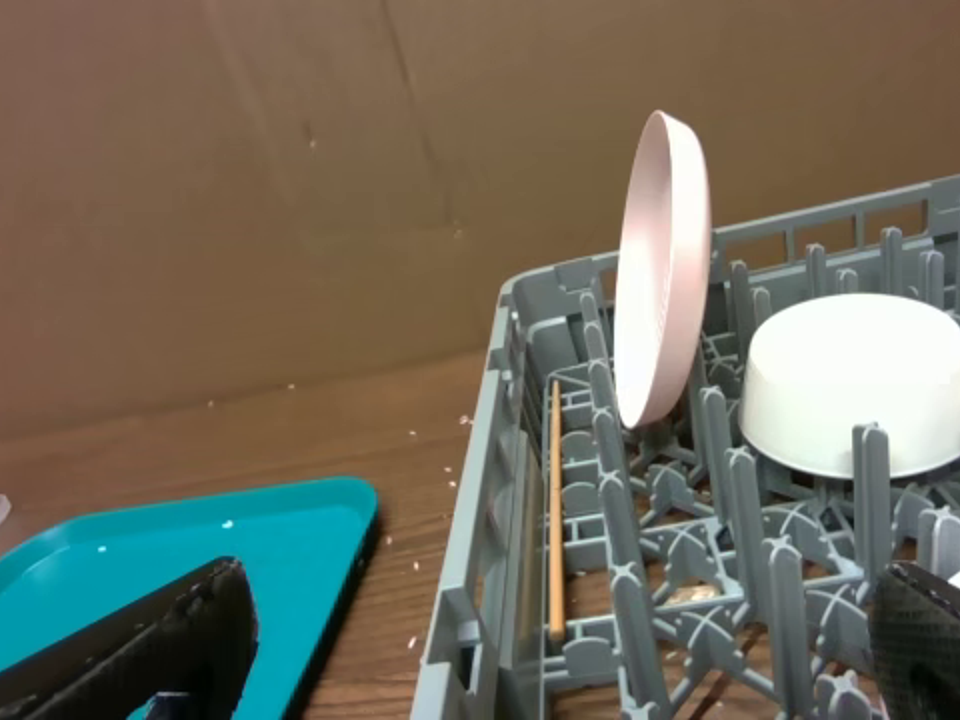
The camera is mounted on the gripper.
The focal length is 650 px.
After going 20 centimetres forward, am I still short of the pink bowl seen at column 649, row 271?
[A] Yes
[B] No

A

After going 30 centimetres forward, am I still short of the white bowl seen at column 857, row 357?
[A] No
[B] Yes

A

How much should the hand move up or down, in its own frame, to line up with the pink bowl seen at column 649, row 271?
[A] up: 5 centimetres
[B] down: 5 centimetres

B

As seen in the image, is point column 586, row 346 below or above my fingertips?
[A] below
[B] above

B

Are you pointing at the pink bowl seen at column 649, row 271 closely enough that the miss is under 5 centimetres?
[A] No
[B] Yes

A

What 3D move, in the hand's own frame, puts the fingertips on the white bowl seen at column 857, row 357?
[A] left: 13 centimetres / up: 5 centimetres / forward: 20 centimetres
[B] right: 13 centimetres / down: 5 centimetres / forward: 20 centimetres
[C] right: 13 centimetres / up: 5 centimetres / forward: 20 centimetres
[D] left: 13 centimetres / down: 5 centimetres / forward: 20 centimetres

B

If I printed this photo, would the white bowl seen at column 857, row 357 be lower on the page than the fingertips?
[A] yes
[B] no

B

